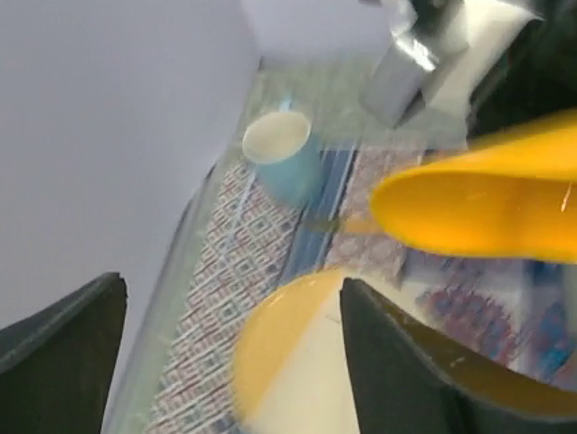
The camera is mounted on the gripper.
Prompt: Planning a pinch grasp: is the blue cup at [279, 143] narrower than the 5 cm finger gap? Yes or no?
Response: No.

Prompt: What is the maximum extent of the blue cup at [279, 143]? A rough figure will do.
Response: Roughly 12 cm.

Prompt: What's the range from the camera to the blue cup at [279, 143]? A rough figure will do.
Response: Roughly 59 cm.

